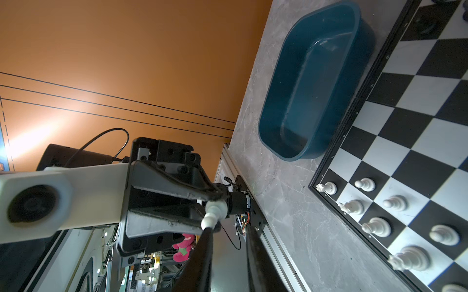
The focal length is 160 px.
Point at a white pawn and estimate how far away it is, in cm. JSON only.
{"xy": [214, 210], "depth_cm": 10.7}
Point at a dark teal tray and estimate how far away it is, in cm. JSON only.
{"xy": [316, 83], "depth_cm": 33.7}
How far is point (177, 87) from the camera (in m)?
0.629
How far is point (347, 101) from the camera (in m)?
0.261
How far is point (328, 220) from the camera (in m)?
0.278
